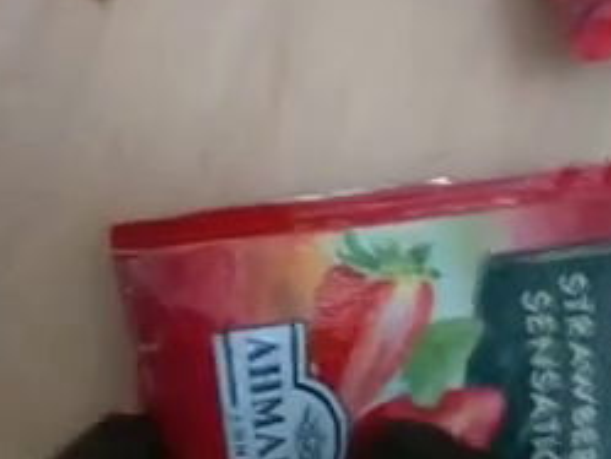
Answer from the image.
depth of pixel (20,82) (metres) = 0.089
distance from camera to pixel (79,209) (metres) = 0.092
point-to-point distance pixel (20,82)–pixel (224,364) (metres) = 0.040
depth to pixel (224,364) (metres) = 0.086
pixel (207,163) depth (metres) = 0.097
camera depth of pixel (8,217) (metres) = 0.089
